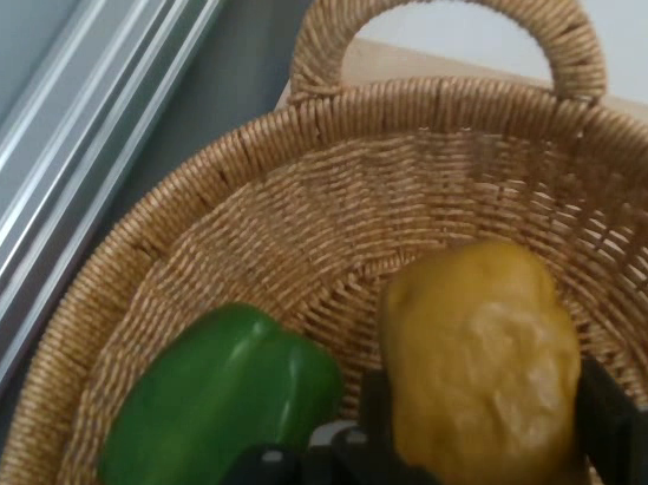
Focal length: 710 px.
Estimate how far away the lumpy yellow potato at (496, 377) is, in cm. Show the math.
True size ≈ 4.4 cm
Edge pixels: (390, 386), (580, 371)
Size in pixels = √((580 - 390)² + (386 - 371)²) = 191 px
Distance from the camera = focal length · true size / size in pixels = 710 · 4.4 / 191 = 16.4 cm
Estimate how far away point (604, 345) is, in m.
0.279
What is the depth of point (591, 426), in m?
0.157
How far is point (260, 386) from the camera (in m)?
0.238
